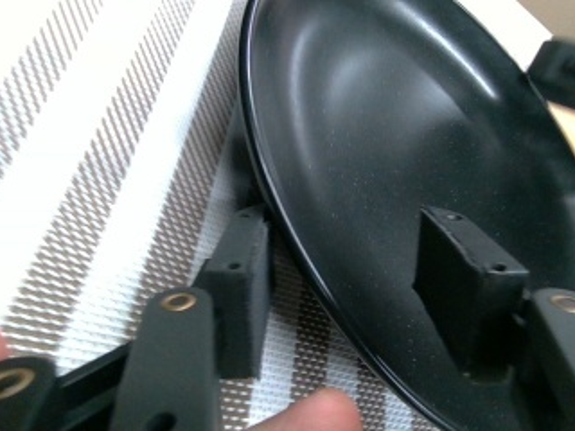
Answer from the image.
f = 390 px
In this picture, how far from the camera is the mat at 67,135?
0.101 meters, roughly.
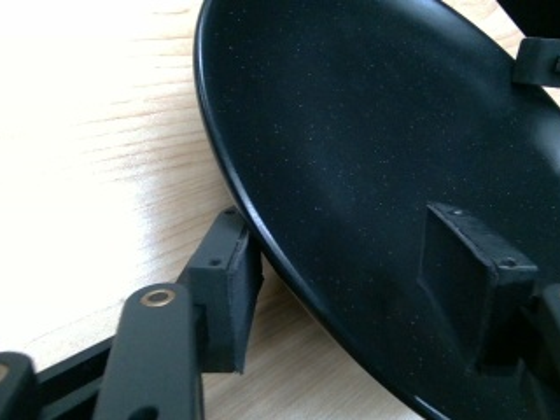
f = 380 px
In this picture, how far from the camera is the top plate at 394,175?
0.169 meters, roughly.
